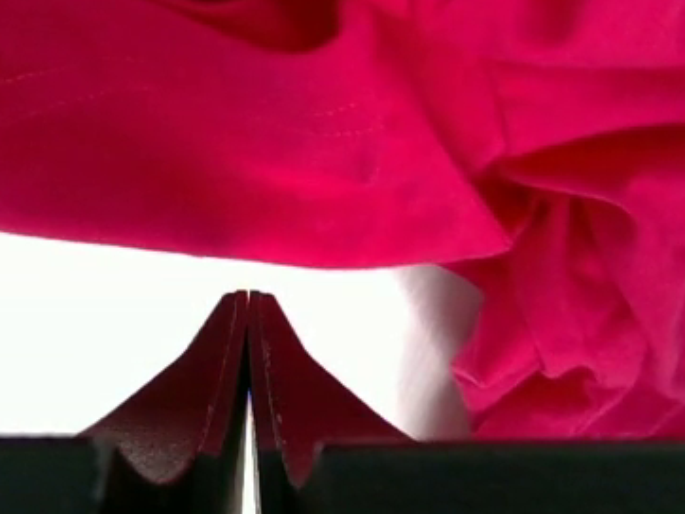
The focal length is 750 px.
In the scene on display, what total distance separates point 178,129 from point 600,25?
0.081 metres

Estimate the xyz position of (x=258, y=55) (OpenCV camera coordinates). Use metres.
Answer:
(-0.015, -0.035, 0.128)

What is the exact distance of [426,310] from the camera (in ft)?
0.832

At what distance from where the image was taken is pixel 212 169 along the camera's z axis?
0.487ft

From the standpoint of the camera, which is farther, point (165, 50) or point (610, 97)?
point (610, 97)

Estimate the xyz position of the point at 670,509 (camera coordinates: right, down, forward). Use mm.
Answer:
(14, 11, 34)

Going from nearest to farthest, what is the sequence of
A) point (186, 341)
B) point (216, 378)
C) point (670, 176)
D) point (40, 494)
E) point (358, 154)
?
point (40, 494) < point (216, 378) < point (358, 154) < point (670, 176) < point (186, 341)

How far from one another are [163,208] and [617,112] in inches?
4.08

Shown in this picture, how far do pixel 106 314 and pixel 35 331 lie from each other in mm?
21

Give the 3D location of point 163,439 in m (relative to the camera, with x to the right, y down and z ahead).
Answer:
(-0.019, 0.019, 0.076)

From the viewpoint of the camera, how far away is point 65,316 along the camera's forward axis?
0.203m

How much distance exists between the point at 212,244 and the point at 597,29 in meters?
0.089

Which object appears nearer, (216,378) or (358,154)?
(216,378)

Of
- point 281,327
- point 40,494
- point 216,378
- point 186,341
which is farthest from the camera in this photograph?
point 186,341

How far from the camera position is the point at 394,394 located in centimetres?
28.4

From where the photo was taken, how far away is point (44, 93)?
0.416 feet

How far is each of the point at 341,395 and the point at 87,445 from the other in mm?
62

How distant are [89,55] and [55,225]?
3.9cm

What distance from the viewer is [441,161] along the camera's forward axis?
165 millimetres

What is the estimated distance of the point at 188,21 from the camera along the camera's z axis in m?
0.123

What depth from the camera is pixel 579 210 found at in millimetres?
206

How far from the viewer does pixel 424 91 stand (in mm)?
154

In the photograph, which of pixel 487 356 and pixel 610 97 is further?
pixel 487 356
